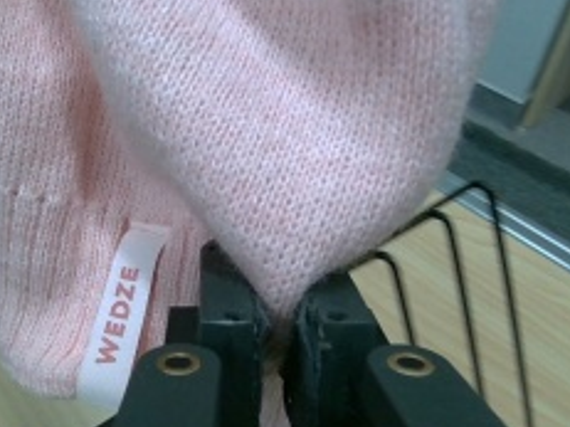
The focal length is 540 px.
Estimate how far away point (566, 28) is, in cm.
115.8
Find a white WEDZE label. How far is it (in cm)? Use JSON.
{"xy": [109, 361], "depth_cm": 11.6}
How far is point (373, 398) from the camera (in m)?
0.069
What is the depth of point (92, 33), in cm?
8.8
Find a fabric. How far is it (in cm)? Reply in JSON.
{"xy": [203, 90], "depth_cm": 8.6}
